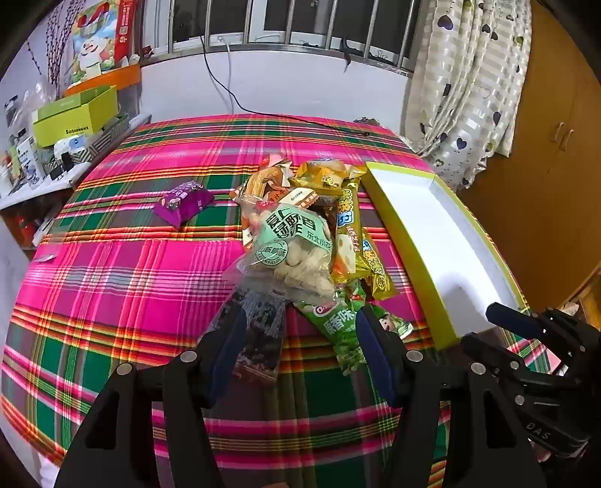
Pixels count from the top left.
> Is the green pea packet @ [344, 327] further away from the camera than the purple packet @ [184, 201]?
No.
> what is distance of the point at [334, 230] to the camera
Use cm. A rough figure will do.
23
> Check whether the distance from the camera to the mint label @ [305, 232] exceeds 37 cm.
No.
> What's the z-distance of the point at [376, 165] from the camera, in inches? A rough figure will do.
13
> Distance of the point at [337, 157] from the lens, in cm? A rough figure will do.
40
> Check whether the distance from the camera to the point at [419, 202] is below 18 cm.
No.
